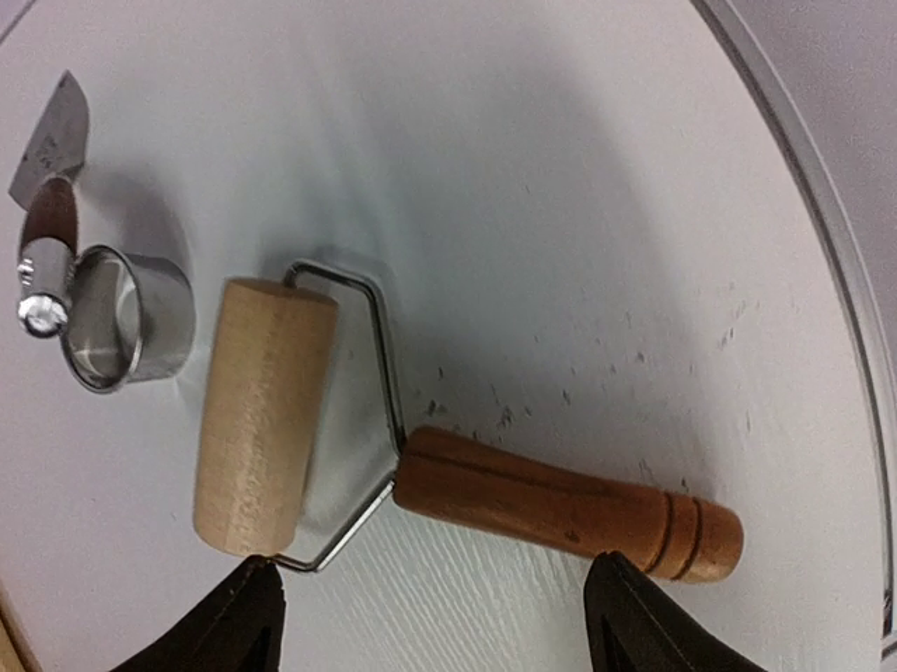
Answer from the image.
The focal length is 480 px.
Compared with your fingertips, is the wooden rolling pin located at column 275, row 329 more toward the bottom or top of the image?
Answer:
Top
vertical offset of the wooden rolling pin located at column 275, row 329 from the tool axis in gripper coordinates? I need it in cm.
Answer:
Up by 2.5 cm
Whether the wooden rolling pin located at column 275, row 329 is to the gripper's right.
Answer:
No
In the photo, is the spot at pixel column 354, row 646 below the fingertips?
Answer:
Yes
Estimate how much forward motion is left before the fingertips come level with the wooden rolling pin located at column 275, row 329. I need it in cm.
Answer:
Approx. 6.9 cm
